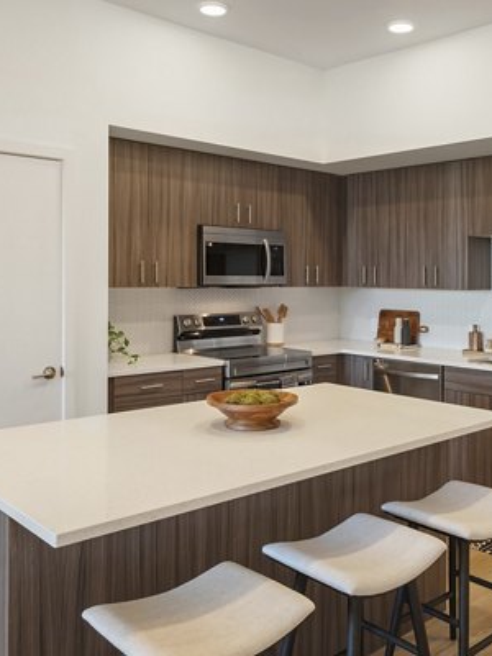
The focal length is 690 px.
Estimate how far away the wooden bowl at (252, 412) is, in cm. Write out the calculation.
Opposite edges: (206, 401), (297, 401)
Actual size ≈ 29.9 cm
Size in the image = 297 − 206 = 91 px
Depth = focal length × actual size ÷ size in the image = 690 × 29.9 ÷ 91 = 226.7 cm
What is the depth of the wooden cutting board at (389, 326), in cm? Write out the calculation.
Opposite edges: (376, 326), (421, 326)
Actual size ≈ 35.2 cm
Size in the image = 421 − 376 = 45 px
Depth = focal length × actual size ÷ size in the image = 690 × 35.2 ÷ 45 = 539.7 cm
